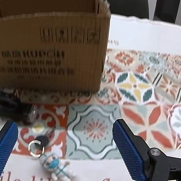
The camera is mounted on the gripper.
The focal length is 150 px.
**Question:** Estimate the camera's range to the table at pixel (x=148, y=30).
(A) 24cm (B) 53cm (C) 11cm (D) 116cm
**Answer:** B

**Question:** What's the camera depth reading for the figurine keychain at pixel (x=54, y=162)?
(A) 17cm (B) 28cm (C) 48cm
**Answer:** A

**Question:** How far does the table at pixel (x=148, y=30) sit from the figurine keychain at pixel (x=54, y=162)?
(A) 115cm (B) 239cm (C) 55cm
**Answer:** C

**Question:** Tell me the distance from the camera to the point at (x=96, y=168).
(A) 9cm (B) 19cm
**Answer:** B

